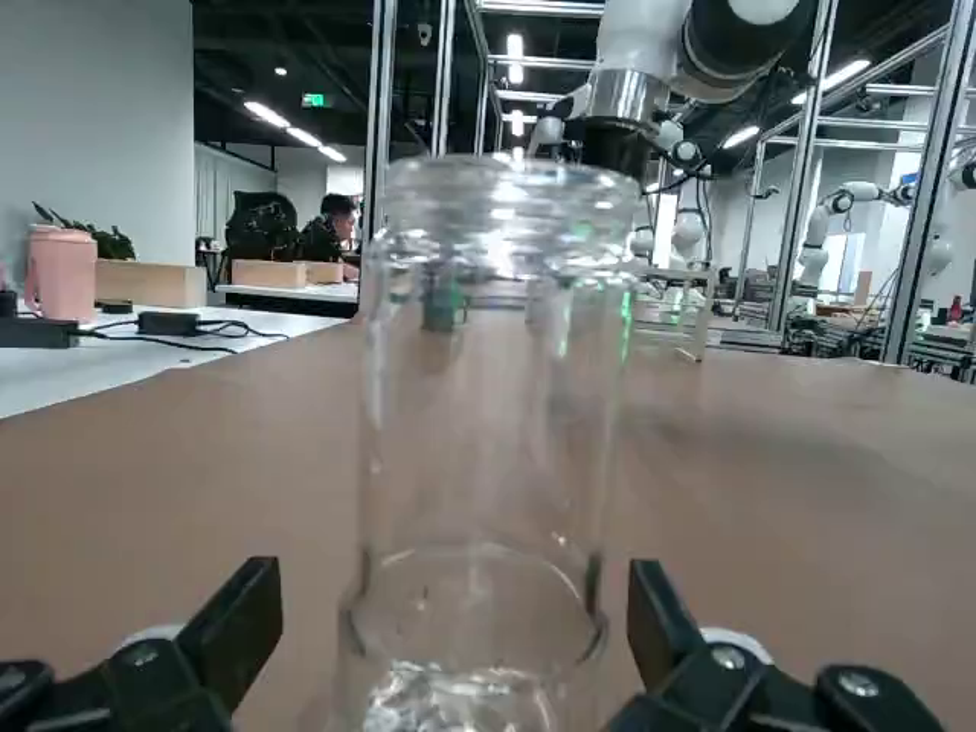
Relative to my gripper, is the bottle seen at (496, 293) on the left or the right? Looks like right.
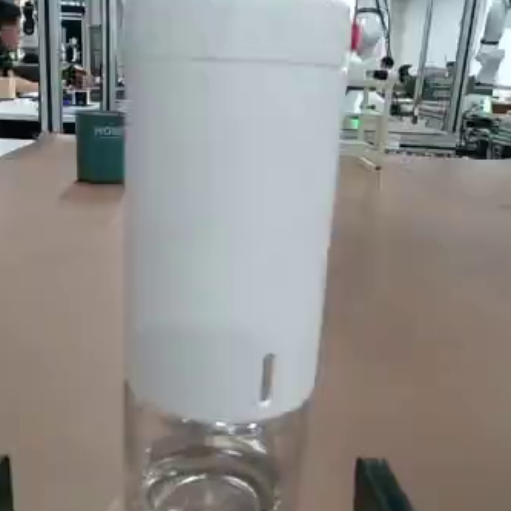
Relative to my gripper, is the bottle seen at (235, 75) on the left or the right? Looks like right.
